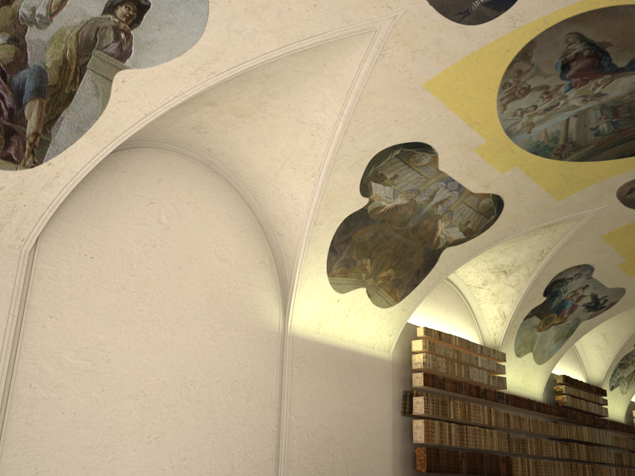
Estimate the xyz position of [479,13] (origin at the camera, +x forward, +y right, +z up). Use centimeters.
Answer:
(868, 214, 296)

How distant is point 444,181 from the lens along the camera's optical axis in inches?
471

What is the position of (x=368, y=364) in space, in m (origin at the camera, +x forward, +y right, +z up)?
(13.07, 1.02, -2.53)

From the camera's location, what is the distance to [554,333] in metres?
18.6

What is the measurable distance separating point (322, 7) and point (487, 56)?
2676 mm

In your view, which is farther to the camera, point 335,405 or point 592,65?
point 335,405

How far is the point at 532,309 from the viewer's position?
17.1m

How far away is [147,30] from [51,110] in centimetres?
147

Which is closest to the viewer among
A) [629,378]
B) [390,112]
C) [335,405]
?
[390,112]

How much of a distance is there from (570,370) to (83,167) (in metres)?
18.4

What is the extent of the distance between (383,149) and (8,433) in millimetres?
6694

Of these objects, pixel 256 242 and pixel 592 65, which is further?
pixel 256 242

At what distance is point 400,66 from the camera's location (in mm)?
9405

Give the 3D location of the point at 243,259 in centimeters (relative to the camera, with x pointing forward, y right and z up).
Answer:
(1115, -124, -37)

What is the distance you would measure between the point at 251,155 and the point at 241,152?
178 millimetres

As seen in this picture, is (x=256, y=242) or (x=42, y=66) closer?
(x=42, y=66)

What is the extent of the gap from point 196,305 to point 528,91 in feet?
20.1

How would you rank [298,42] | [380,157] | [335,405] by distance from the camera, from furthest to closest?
[335,405], [380,157], [298,42]

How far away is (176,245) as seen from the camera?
10117 mm

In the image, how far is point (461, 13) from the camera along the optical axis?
341 inches

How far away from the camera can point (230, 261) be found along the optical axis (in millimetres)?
10908

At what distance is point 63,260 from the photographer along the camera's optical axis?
865 centimetres

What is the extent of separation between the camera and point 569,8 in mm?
8593
